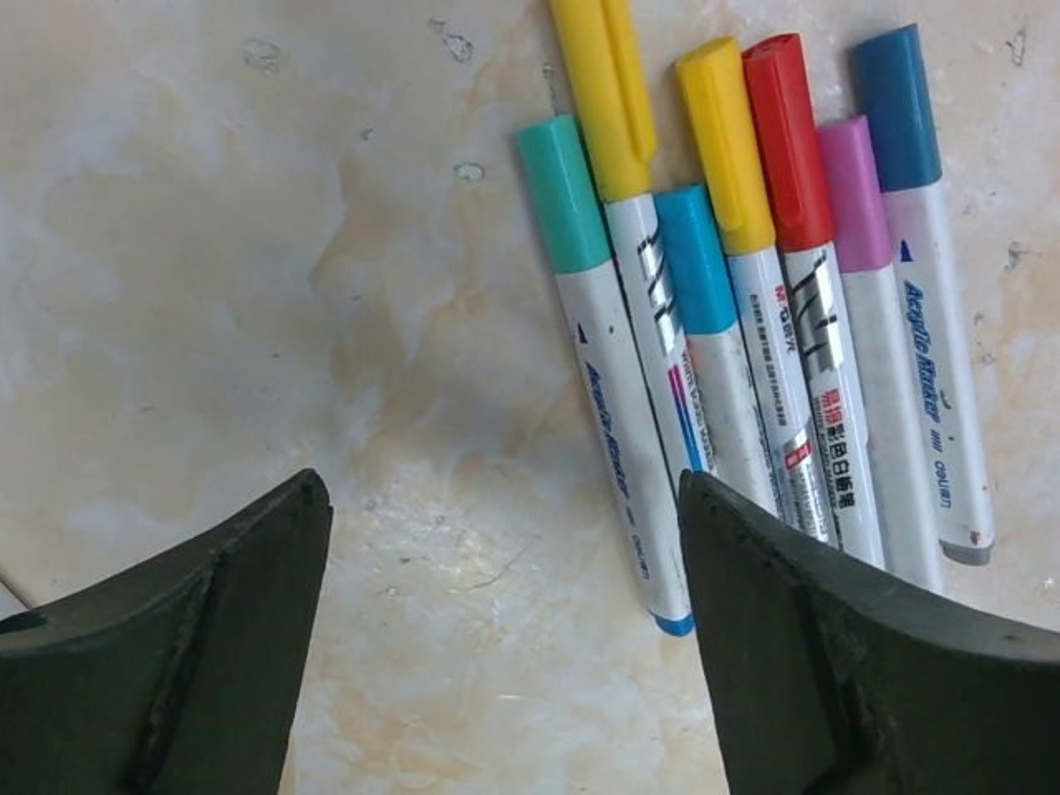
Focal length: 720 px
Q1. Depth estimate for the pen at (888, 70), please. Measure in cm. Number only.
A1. 13.8

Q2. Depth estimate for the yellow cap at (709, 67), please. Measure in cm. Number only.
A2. 13.5

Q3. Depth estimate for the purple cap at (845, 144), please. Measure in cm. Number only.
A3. 14.1

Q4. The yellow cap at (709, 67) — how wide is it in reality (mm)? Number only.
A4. 11

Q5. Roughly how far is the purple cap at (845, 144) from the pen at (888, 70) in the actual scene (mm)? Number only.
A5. 16

